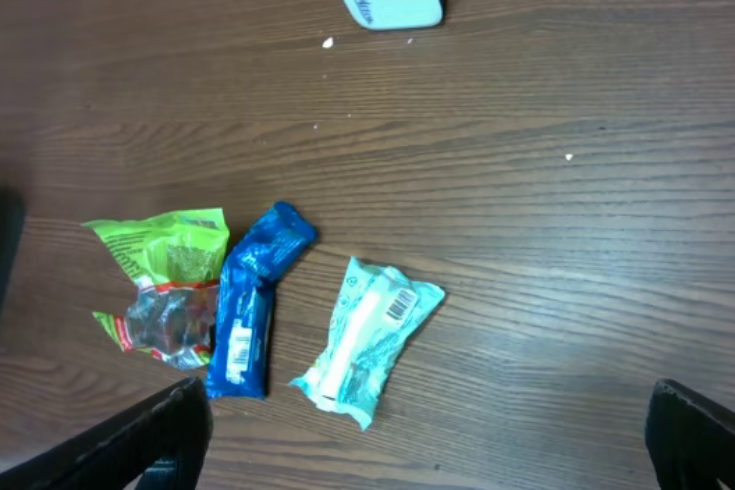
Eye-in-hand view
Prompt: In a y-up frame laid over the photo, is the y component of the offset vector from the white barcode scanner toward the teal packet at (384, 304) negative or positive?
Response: Negative

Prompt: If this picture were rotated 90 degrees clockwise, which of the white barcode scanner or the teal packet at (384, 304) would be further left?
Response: The teal packet

